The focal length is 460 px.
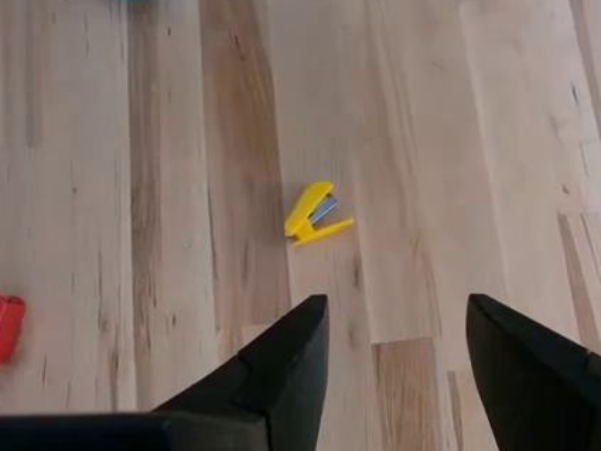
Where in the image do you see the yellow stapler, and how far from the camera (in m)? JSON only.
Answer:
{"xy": [317, 215], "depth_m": 0.272}

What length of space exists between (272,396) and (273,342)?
0.058ft

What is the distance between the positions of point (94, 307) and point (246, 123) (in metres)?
0.139

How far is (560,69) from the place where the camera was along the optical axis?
0.309 meters

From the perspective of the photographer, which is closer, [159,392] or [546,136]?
[159,392]

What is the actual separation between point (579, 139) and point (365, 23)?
169 mm

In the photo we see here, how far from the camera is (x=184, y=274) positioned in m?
0.276

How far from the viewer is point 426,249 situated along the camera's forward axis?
11.03 inches

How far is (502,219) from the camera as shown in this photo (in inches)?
11.20

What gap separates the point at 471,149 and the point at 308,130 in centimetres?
10.8

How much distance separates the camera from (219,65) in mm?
304

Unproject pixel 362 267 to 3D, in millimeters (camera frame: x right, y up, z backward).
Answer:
(39, -26, -278)

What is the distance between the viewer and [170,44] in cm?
30.7

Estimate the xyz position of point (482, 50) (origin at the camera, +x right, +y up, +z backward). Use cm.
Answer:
(12.9, 12.4, -31.1)

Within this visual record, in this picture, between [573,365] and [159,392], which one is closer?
[573,365]

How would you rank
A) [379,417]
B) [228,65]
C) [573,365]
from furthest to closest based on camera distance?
[228,65] → [379,417] → [573,365]

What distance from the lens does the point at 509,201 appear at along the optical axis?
288mm

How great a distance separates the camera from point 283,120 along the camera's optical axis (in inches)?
11.69
